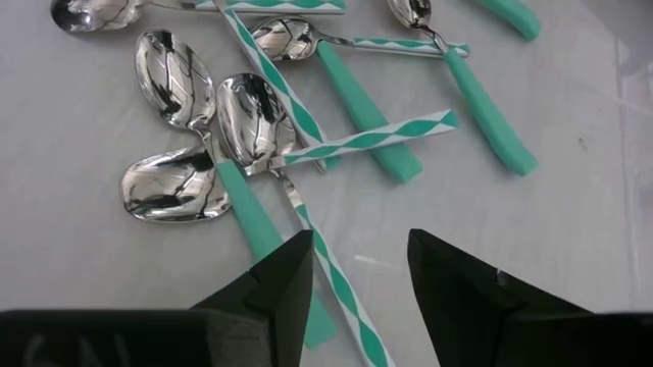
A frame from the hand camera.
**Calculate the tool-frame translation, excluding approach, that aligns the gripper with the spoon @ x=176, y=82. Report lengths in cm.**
left: 9.4 centimeters, up: 4.5 centimeters

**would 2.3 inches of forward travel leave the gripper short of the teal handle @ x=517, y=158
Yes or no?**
yes

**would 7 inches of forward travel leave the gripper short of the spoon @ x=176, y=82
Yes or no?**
no

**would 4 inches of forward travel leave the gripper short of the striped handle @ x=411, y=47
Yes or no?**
yes

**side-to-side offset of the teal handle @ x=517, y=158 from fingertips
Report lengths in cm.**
right: 12.3 centimeters

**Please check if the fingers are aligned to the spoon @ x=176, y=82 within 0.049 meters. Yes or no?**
no

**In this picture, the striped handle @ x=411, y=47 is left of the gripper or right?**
right

